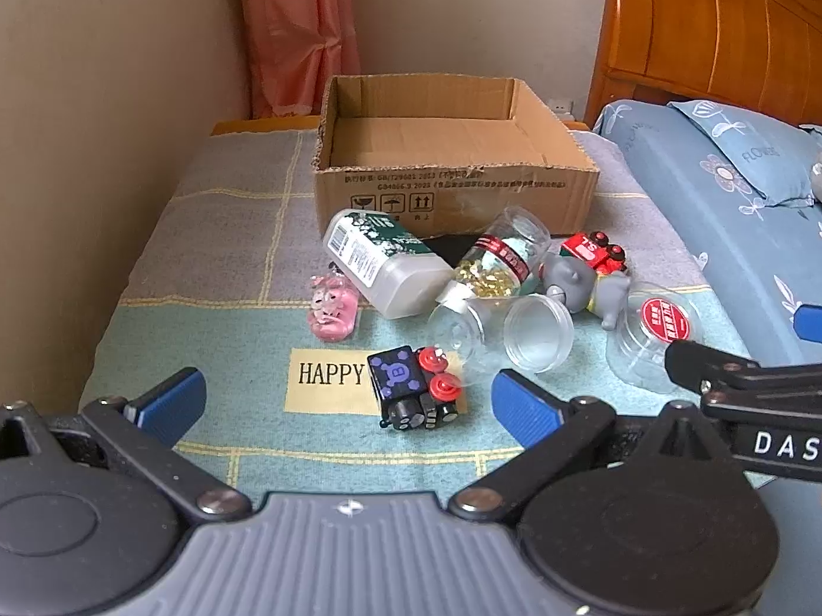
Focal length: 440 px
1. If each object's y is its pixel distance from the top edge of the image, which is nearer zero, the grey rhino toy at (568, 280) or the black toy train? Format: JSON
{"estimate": "the grey rhino toy"}
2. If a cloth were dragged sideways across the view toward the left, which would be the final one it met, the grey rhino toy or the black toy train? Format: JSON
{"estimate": "the black toy train"}
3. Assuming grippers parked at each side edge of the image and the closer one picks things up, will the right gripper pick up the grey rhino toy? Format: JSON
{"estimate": "yes"}
